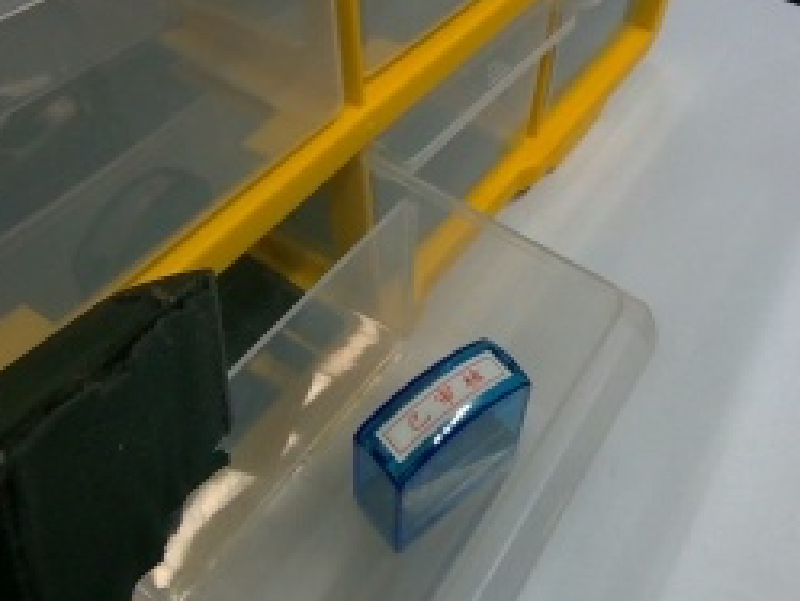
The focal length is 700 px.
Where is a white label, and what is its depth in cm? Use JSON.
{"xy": [444, 400], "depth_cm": 17.8}
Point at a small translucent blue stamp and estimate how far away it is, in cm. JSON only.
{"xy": [435, 441], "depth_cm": 17.2}
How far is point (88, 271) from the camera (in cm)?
13.4
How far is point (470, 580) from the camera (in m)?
0.134
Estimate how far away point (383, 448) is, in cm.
17.2
